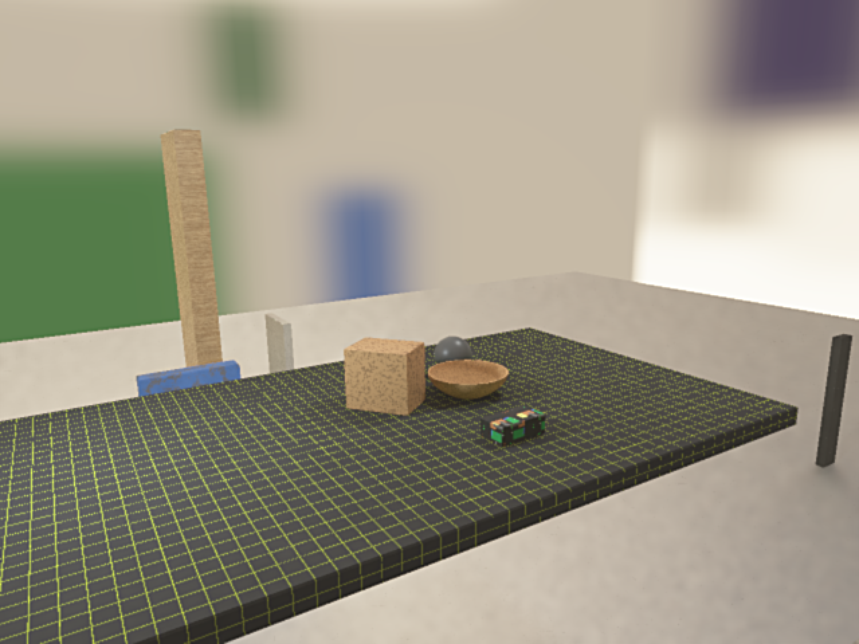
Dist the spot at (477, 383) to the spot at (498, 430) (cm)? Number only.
23.6
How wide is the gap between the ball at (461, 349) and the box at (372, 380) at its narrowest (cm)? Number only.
10.8
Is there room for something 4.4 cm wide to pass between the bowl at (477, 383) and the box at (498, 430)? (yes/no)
Yes
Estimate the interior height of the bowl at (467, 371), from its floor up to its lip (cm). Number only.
3.4
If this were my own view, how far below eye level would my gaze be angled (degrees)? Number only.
13
